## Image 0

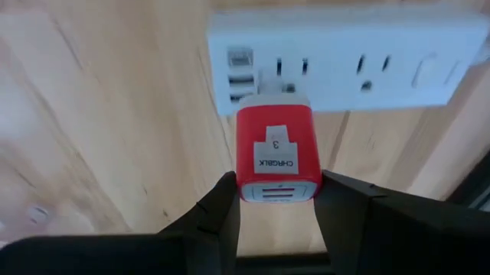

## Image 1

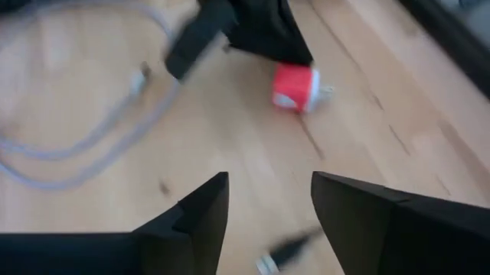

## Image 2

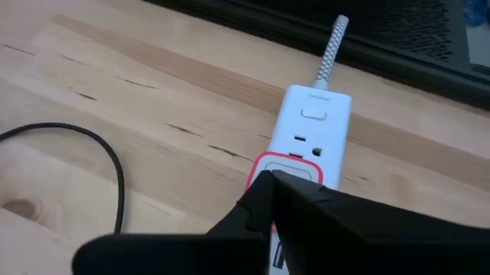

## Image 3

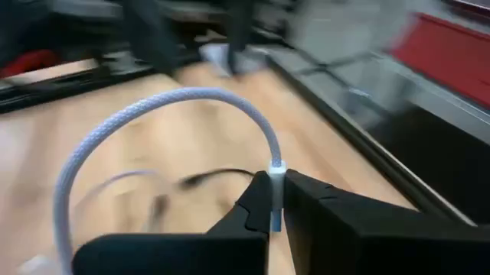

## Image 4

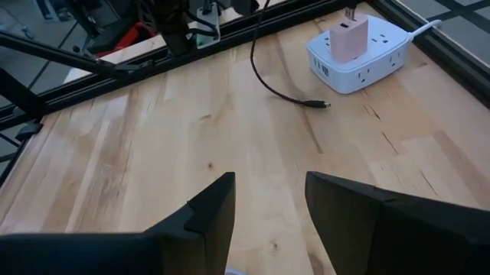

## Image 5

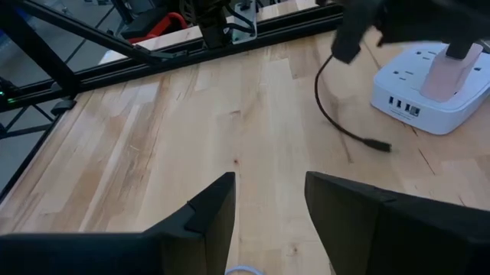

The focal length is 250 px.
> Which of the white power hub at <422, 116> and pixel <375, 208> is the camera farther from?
The white power hub at <422, 116>.
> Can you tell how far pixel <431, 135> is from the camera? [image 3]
About 60.8 centimeters.
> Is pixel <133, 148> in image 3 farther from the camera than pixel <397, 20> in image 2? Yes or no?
Yes.
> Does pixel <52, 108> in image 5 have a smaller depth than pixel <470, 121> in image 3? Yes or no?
Yes.
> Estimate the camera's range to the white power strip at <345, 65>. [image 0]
About 12.3 centimeters.
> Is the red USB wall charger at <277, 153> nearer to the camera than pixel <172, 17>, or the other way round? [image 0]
The red USB wall charger at <277, 153>.
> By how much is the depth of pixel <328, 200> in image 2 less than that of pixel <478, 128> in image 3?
87.8 centimeters.
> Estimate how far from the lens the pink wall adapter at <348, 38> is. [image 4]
About 29.2 centimeters.
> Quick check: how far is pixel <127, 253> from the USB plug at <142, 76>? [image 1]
About 25.1 centimeters.
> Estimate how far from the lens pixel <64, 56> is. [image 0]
About 15.2 centimeters.
